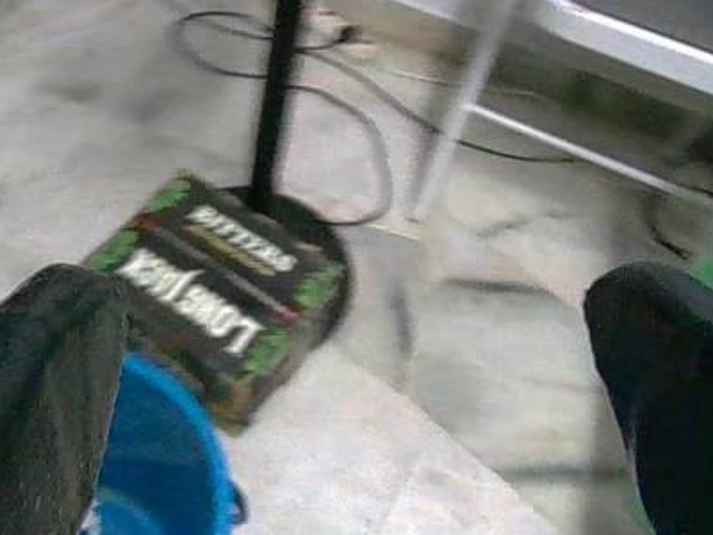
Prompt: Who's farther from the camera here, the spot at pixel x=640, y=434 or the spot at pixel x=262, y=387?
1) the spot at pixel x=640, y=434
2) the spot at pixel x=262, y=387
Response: 2)

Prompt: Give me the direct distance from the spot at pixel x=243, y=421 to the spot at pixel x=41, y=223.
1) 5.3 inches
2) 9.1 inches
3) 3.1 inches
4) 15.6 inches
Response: 4)

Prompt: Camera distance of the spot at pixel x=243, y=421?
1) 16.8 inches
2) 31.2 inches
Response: 2)

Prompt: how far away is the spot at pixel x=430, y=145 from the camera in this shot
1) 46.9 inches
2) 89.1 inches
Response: 1)

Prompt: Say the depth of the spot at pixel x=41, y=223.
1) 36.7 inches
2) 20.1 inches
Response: 1)

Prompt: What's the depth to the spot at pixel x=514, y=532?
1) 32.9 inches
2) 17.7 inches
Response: 1)

